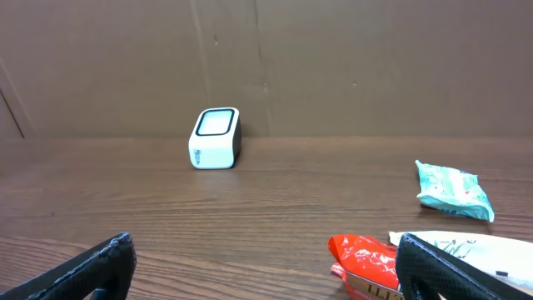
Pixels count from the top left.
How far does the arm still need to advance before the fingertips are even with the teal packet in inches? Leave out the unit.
9.0
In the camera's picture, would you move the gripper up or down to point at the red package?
down
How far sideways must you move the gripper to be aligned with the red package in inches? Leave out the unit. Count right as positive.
3.6
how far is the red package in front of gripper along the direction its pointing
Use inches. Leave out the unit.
4.3
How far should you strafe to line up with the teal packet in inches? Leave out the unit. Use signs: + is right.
9.7
